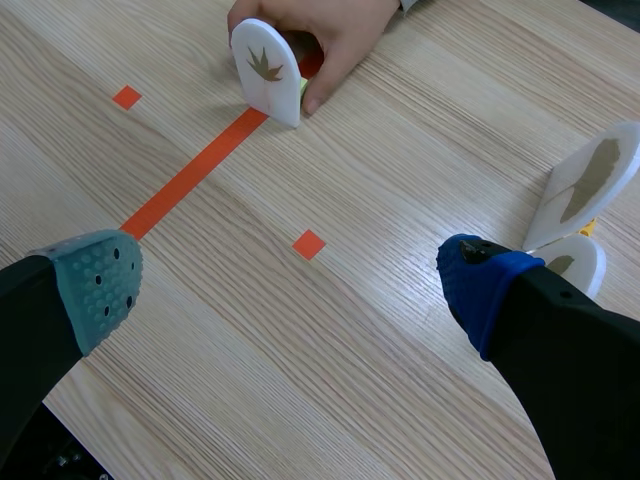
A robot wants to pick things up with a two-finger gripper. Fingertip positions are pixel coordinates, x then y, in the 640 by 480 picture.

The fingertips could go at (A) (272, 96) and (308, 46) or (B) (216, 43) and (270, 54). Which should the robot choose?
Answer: A

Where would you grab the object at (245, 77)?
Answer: [[228, 37], [305, 83]]

